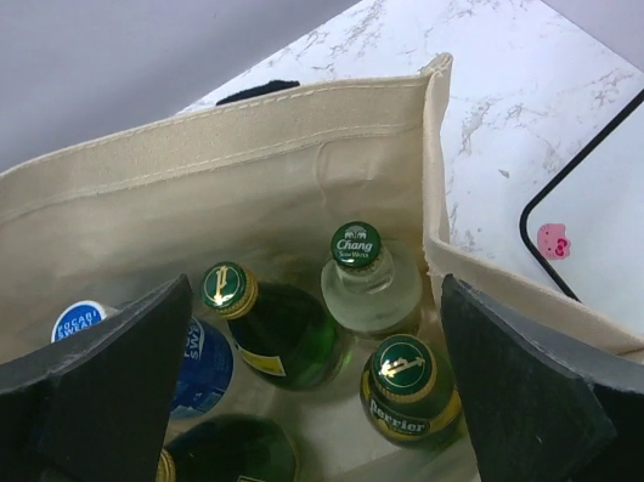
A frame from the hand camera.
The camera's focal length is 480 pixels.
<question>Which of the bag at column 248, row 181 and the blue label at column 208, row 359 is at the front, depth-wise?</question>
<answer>bag</answer>
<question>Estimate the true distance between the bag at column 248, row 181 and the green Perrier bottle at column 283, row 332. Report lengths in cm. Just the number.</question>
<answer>11</answer>
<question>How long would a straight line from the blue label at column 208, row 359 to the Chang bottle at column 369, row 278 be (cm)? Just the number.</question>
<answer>11</answer>
